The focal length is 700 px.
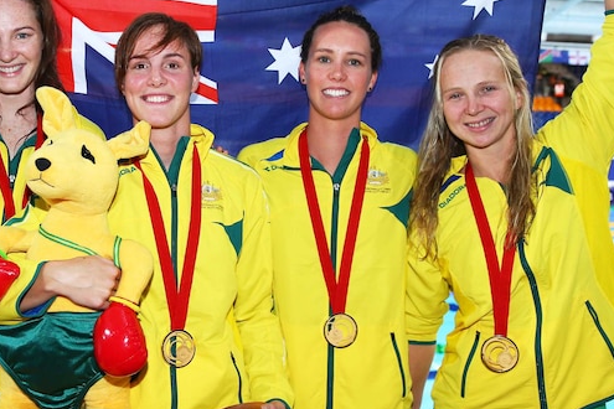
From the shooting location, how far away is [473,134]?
219 cm

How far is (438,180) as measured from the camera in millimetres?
2282

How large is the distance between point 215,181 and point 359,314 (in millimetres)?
610

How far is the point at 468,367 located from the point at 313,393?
459 millimetres

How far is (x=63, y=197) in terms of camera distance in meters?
1.70

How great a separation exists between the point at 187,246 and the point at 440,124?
0.93 metres

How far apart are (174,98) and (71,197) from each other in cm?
47

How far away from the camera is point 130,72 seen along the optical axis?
2025 mm

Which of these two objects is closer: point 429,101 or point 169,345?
point 169,345

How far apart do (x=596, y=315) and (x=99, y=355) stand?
4.65 feet

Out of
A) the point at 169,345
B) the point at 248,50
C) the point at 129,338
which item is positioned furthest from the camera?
the point at 248,50

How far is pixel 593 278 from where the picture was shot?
2.19 metres

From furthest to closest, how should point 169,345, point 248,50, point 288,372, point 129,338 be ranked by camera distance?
point 248,50, point 288,372, point 169,345, point 129,338

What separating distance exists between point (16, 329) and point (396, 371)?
3.71ft

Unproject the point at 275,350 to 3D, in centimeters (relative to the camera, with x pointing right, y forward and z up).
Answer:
(-9, 204, -41)

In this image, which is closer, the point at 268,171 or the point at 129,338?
the point at 129,338

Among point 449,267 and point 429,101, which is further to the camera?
point 429,101

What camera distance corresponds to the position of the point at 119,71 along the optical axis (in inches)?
80.9

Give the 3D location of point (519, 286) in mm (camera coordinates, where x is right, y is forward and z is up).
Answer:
(603, 2123, -233)

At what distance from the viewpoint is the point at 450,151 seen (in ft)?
7.68

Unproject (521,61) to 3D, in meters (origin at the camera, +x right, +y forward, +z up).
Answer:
(0.90, 3.06, 0.61)

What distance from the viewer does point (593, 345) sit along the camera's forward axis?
215 centimetres

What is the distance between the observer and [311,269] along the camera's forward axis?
2.23 m
